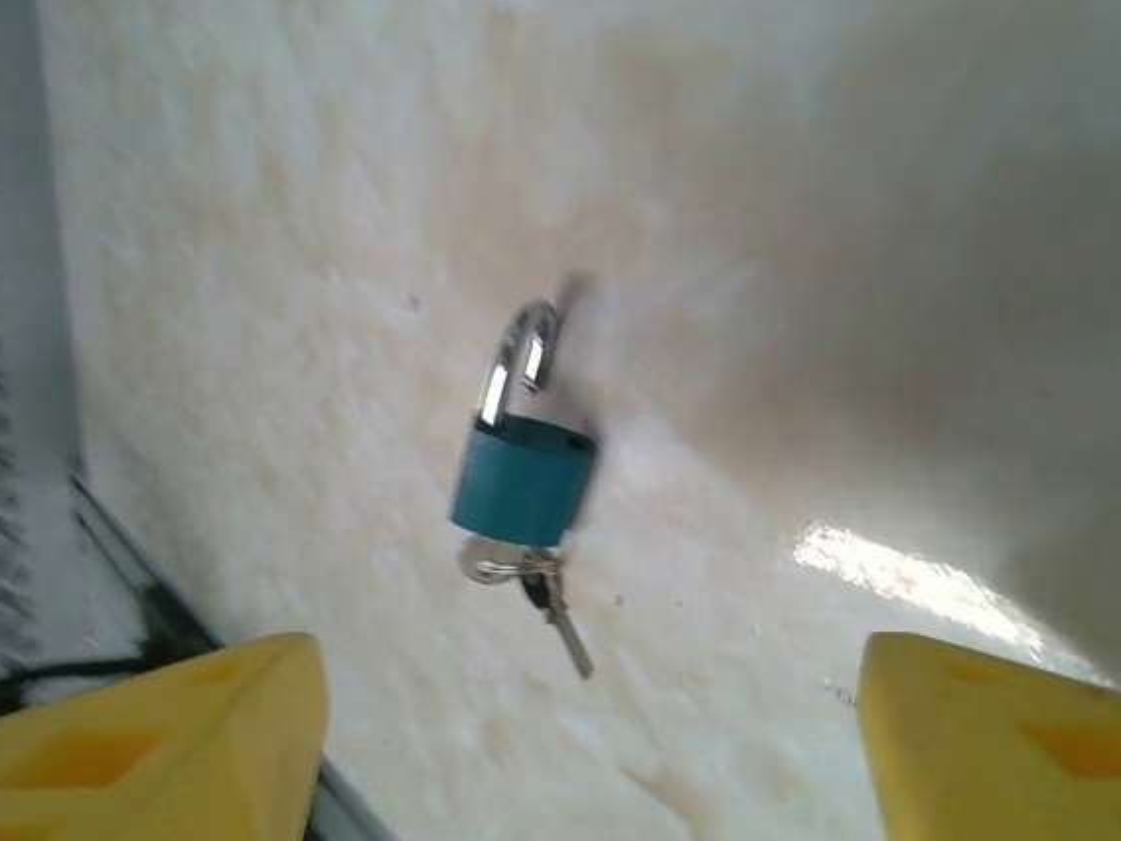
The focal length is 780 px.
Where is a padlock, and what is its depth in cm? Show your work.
Location: (523, 464)
Opposite edges: (478, 409), (592, 440)
Span in the image = sqrt((592 - 478)^2 + (440 - 409)^2) = 118 px
Actual span ≈ 2.4 cm
Depth = focal length * actual span / span in the image = 780 * 2.4 / 118 = 15.9 cm
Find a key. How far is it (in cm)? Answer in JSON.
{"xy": [541, 583], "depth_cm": 17.0}
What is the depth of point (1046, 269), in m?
0.095
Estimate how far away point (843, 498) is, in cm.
11.8
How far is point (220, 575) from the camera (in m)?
0.348
